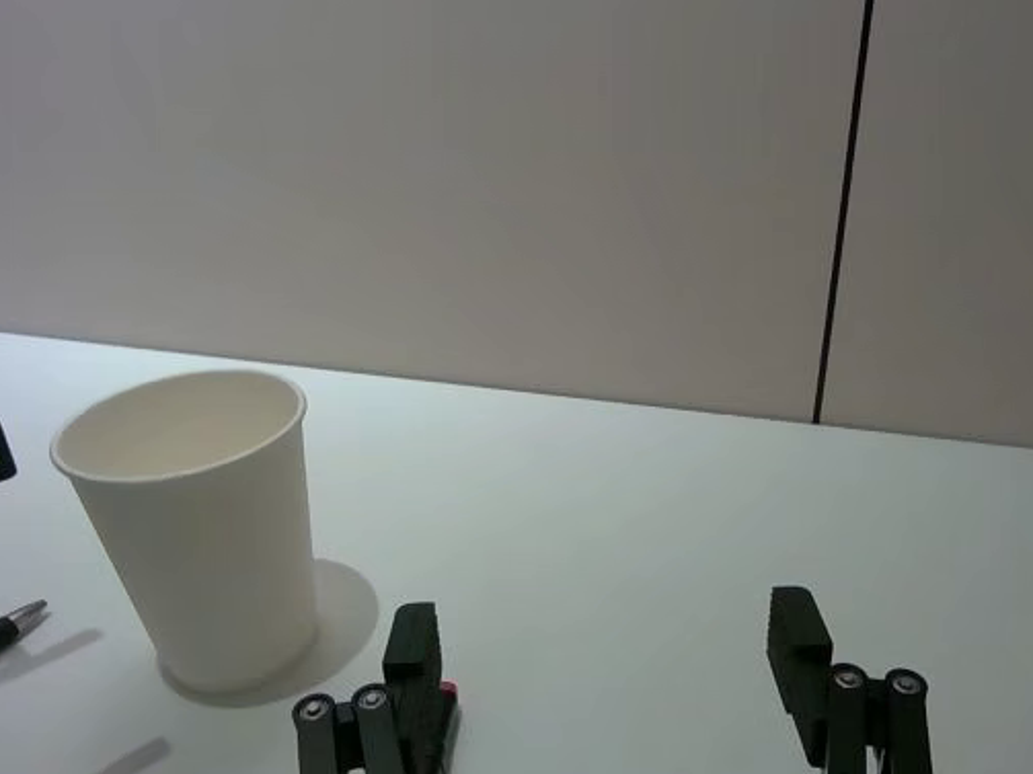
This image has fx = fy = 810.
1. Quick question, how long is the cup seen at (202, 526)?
About 13.7 cm.
